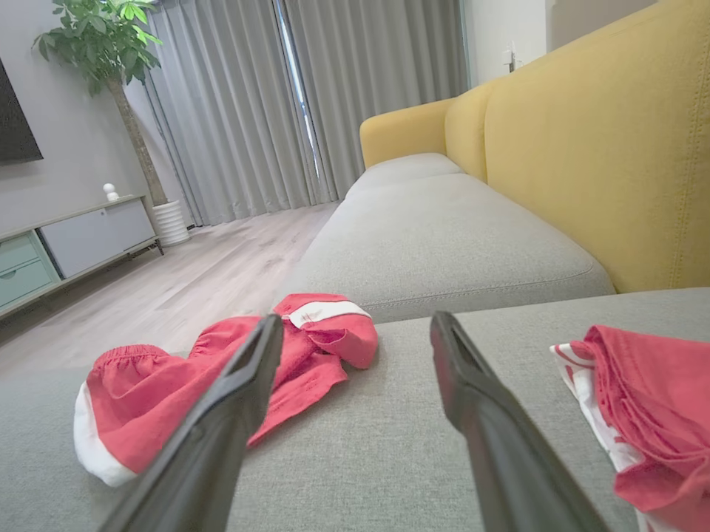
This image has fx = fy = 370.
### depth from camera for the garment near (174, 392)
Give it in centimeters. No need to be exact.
It's 28 cm away.

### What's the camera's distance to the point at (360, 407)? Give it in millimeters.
Close to 274 mm.

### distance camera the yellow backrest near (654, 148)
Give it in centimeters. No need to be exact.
Its depth is about 46 cm.

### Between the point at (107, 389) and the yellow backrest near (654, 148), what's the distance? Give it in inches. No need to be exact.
I'd say 26 in.

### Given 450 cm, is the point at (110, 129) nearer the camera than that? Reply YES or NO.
YES.

